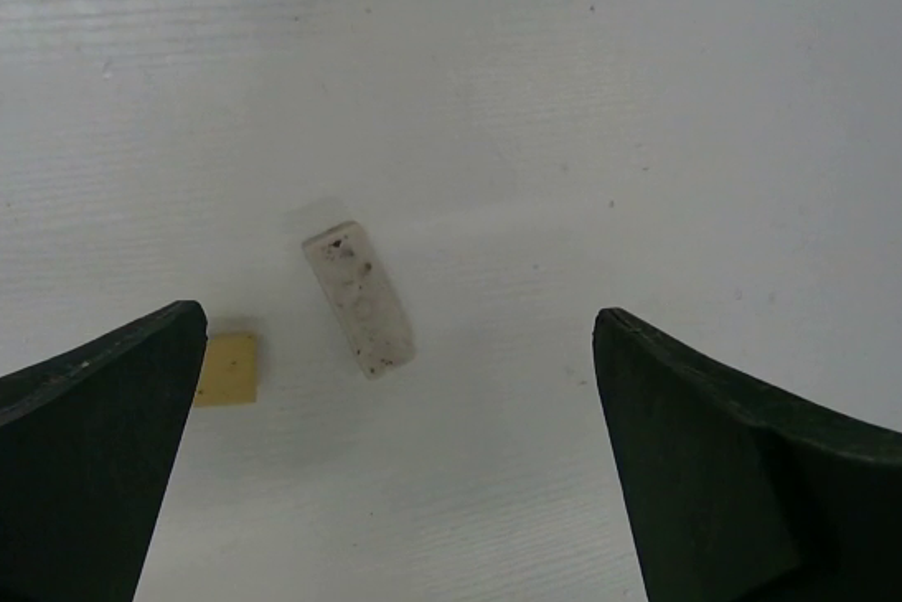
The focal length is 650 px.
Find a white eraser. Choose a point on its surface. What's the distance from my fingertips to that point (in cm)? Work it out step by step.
Where the fingertips would meet: pixel (395, 317), depth: about 14.9 cm
White eraser: pixel (347, 266), depth: about 21.8 cm
Forward = object depth - fingertip depth = 21.8 - 14.9 = 6.9 cm
Right of the fingertips: about -1.9 cm
Down from the fingertips: about -0.9 cm
Straight-line distance = sqrt(forward^2 + right^2 + down^2) = sqrt(6.9^2 + (-1.9)^2 + (-0.9)^2) = 7.2 cm
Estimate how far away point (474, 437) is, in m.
0.25
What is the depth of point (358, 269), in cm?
21.9
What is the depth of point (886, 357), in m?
0.31
